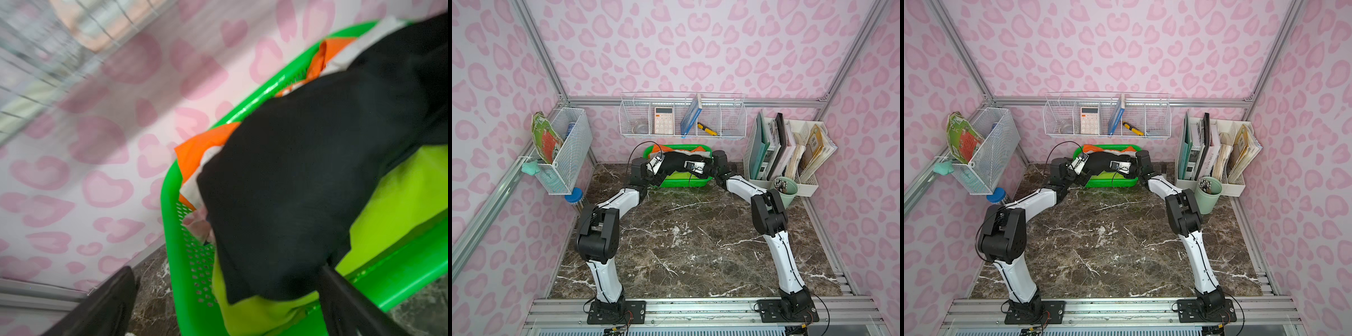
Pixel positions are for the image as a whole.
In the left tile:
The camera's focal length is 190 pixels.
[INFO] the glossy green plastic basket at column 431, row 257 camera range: 11 centimeters.
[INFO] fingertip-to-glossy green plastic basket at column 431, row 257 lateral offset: Right by 12 centimeters.
